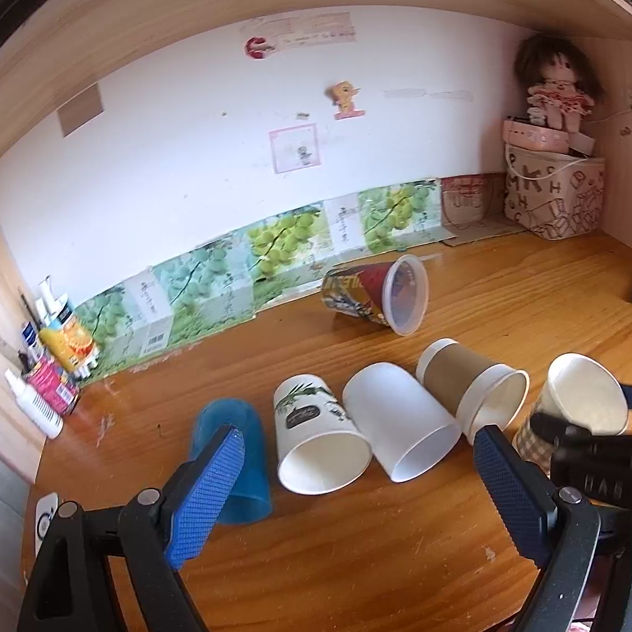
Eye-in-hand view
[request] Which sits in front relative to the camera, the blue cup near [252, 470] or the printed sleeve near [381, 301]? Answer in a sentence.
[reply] Of the blue cup near [252, 470] and the printed sleeve near [381, 301], the shallower in depth is the blue cup.
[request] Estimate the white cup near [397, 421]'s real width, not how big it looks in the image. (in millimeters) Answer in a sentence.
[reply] The width of the white cup near [397, 421] is 60 mm.
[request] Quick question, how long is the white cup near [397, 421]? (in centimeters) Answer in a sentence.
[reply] The longest side of the white cup near [397, 421] is approximately 10.1 cm.
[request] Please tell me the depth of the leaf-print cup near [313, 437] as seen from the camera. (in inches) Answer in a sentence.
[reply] Along the camera's viewing axis, the leaf-print cup near [313, 437] is 8.3 in out.
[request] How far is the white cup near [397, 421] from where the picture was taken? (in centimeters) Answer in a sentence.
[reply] The range from the camera to the white cup near [397, 421] is 22.7 cm.
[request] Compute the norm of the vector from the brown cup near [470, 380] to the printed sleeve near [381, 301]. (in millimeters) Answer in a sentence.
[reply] As the crow flies, the brown cup near [470, 380] to the printed sleeve near [381, 301] is 133 mm.
